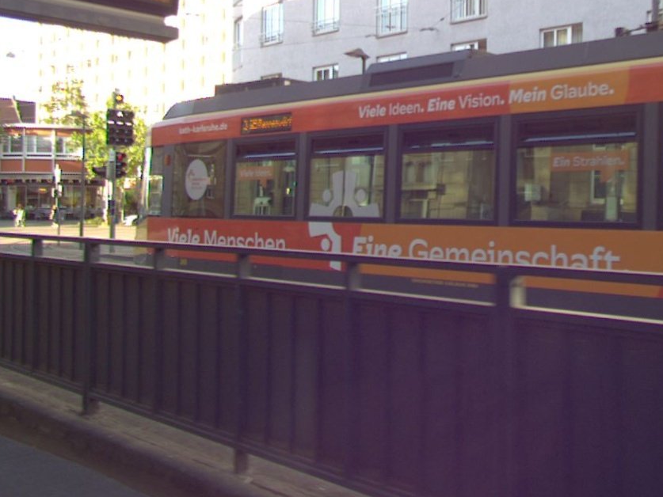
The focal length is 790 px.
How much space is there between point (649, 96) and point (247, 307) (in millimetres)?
6410

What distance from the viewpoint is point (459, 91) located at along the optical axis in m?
9.36

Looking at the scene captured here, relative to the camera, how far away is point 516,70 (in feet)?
29.5

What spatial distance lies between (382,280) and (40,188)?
6726cm

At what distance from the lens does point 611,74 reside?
7887 mm

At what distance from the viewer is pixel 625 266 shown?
25.6ft

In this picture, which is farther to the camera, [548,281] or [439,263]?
[439,263]

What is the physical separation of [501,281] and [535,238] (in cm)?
68

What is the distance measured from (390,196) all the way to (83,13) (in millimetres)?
4704

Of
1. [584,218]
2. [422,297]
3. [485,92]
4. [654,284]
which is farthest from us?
[422,297]

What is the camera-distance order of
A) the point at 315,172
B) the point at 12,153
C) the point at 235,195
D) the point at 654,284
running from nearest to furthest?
the point at 654,284 < the point at 315,172 < the point at 235,195 < the point at 12,153

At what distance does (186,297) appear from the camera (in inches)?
513

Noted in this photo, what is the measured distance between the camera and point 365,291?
10565mm

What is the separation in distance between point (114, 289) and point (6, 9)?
27.8 ft

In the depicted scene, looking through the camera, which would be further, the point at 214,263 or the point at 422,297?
the point at 214,263

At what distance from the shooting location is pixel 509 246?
8851 mm

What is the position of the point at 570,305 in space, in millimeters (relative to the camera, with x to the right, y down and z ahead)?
(2572, 592, 8290)

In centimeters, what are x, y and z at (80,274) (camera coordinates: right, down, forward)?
(-535, 51, 1792)

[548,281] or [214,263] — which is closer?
[548,281]

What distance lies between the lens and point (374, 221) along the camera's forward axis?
10436 millimetres

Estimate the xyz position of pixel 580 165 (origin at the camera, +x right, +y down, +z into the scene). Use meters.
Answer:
(2.66, -0.86, 8.16)

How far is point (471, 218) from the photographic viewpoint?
363 inches

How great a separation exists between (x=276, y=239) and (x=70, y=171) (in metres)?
63.2
